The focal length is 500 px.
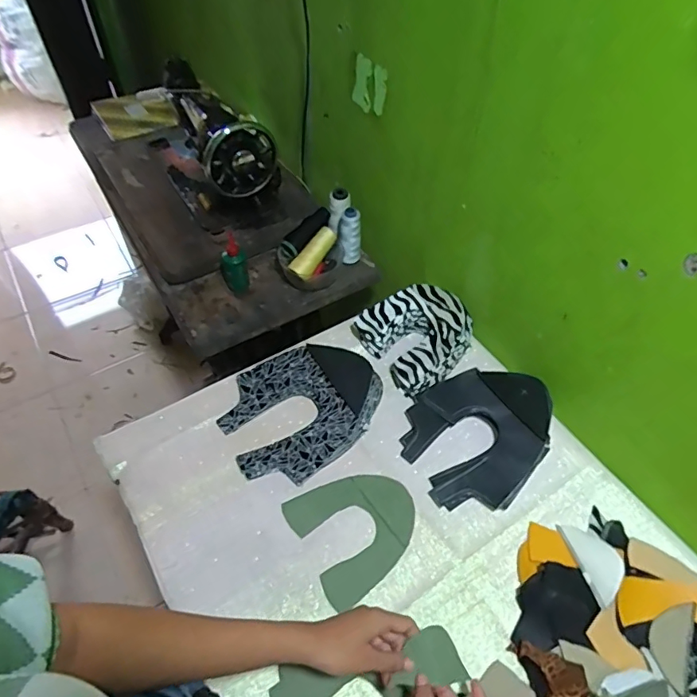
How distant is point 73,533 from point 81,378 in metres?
0.536

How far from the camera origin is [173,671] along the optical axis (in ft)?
1.339

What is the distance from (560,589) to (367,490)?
0.262 metres

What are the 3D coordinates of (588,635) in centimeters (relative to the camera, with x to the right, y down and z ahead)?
(28.1, 33.6, 58.1)

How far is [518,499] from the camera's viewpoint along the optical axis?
697 millimetres

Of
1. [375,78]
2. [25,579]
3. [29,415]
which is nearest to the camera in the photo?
[25,579]

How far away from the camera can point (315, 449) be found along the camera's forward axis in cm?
70.6

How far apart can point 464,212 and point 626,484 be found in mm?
461

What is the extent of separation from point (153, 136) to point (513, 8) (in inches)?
35.31

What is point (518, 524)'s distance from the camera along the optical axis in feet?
2.216

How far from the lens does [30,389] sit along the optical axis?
157.4 cm

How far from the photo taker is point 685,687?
54.1 centimetres

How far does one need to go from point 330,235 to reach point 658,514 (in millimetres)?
676

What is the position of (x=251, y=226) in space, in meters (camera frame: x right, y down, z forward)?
(-0.202, -0.253, 1.025)

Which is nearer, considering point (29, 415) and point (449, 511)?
point (449, 511)

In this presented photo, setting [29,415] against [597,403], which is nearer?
[597,403]

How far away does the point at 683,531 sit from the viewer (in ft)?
2.047

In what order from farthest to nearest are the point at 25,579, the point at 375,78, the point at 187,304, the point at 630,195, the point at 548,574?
1. the point at 187,304
2. the point at 375,78
3. the point at 548,574
4. the point at 630,195
5. the point at 25,579

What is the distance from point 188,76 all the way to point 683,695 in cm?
121.4

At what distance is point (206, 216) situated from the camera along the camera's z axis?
1019 millimetres

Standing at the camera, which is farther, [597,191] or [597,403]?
[597,403]

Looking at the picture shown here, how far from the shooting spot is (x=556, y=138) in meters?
0.574

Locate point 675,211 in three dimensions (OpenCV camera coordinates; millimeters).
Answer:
(329, -138, 499)
